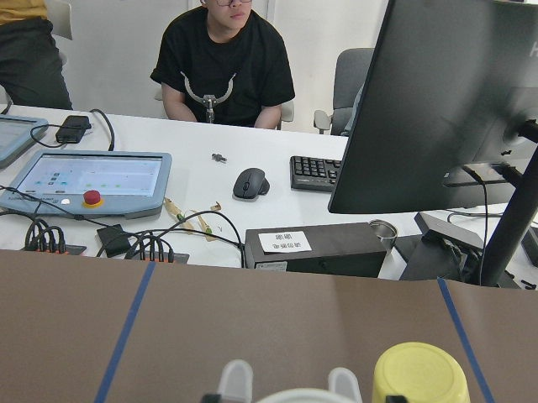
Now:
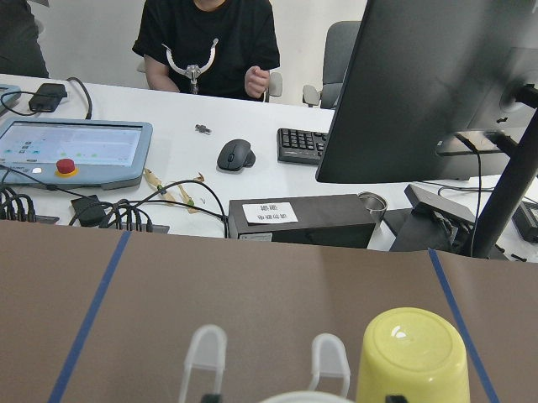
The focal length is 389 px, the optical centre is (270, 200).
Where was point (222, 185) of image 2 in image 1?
[238, 213]
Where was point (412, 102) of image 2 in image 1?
[418, 139]
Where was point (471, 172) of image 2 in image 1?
[478, 201]
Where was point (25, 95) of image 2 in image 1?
[52, 127]
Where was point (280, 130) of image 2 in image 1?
[293, 158]
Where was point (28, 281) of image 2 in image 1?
[63, 311]
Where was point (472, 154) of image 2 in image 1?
[478, 184]
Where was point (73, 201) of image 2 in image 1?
[99, 231]
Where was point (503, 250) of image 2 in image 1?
[512, 276]
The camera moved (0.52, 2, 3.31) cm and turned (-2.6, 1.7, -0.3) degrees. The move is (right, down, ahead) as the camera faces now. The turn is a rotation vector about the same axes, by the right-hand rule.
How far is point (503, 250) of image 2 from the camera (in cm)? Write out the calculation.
Match in image 1: (512, 276)
Lens distortion: small
Corrected for the turn = (512, 276) rotated by (2.6, -1.7, 0.3) degrees = (494, 258)
Shift in x = 494 - 503 = -9 px, too small to triangulate
Depth ≈ 70.5 cm
